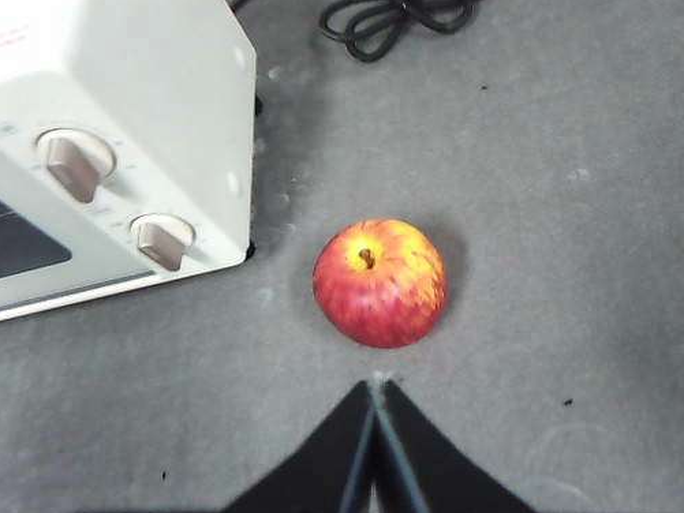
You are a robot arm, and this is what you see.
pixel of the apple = [380, 283]
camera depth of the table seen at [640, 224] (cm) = 36.8
